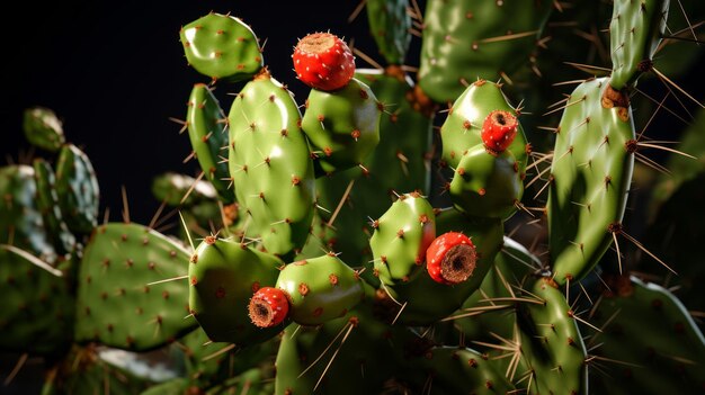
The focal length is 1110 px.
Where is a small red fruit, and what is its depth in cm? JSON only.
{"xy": [323, 61], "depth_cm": 82.2}
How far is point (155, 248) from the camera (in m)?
1.070
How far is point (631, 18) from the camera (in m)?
0.827
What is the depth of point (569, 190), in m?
0.900
